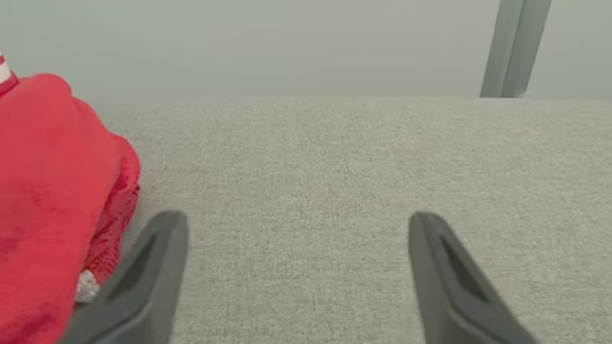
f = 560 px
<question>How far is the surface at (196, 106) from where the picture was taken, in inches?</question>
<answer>It's about 16.0 inches away.</answer>
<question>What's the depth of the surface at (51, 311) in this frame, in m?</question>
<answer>0.184 meters or so.</answer>
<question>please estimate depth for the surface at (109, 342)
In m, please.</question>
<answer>The surface at (109, 342) sits about 0.077 meters away.</answer>
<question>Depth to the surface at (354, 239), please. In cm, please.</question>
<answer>Roughly 28.3 centimeters from the viewpoint.</answer>
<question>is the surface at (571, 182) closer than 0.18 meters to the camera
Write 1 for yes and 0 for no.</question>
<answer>0</answer>
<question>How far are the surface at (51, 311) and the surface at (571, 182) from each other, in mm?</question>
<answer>291 millimeters</answer>
